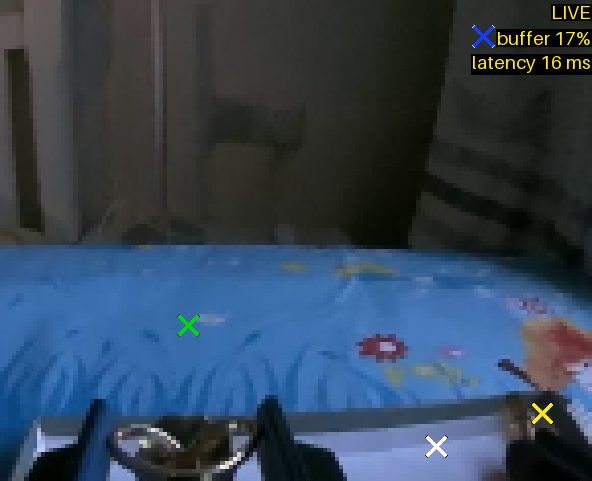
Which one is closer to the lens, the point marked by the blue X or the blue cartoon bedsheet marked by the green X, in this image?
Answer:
The blue cartoon bedsheet marked by the green X
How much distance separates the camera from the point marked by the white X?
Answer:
23.4 cm
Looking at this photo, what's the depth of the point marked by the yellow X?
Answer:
24.5 cm
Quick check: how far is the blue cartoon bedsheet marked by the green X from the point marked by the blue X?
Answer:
61.4 cm
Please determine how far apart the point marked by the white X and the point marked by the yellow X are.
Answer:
7.8 cm
